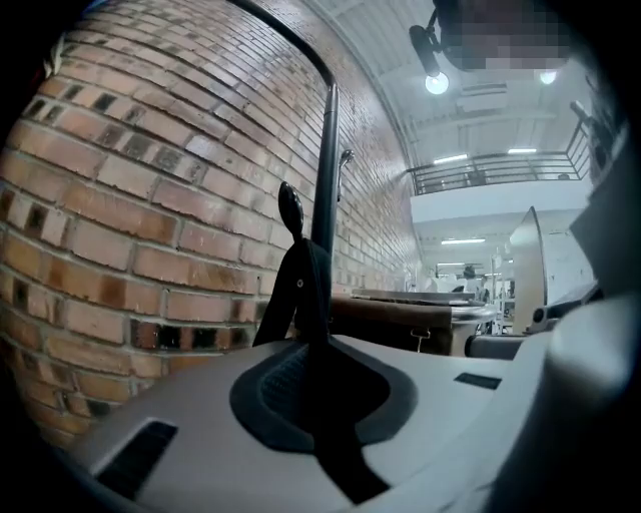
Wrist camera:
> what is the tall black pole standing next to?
a brick wall
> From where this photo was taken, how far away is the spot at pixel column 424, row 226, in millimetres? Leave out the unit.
3131
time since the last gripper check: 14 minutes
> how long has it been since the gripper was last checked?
it's been 14 minutes since the last gripper check.
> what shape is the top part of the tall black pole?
bent over in a curve
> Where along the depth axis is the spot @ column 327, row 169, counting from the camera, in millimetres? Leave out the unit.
158
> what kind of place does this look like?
it looks like a big indoor space with a high white ceiling and an upper level with a railing.
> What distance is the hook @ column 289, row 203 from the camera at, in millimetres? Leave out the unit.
120
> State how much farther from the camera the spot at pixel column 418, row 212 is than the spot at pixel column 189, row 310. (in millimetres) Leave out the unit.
2729
